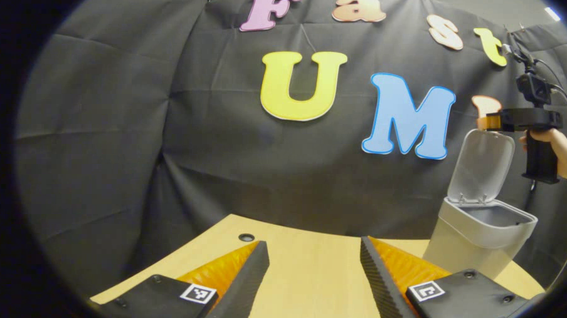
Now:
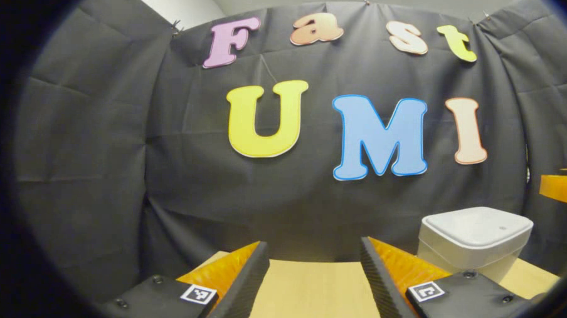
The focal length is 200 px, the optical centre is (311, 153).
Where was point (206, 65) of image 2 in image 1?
[242, 28]
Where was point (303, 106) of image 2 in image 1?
[340, 77]
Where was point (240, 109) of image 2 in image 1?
[276, 71]
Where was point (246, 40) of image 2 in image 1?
[287, 10]
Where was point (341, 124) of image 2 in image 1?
[376, 99]
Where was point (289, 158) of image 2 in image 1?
[320, 124]
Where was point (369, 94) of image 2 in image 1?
[405, 76]
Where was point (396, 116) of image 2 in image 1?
[427, 101]
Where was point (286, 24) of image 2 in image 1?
[329, 1]
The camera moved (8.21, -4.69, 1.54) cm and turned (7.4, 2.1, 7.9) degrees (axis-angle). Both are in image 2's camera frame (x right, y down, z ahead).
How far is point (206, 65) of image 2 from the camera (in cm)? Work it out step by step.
Same point in image 1: (242, 28)
Lens distortion: too large to triangulate
Estimated depth ~ 85.1 cm
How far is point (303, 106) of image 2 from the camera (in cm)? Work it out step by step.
Same point in image 1: (340, 77)
Lens distortion: too large to triangulate
Estimated depth ~ 78.8 cm
